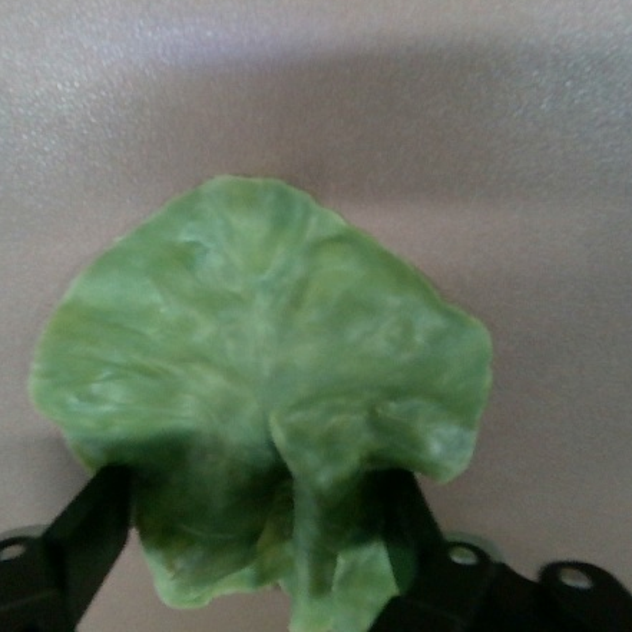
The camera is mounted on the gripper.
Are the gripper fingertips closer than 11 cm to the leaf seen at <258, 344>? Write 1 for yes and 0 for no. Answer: 1
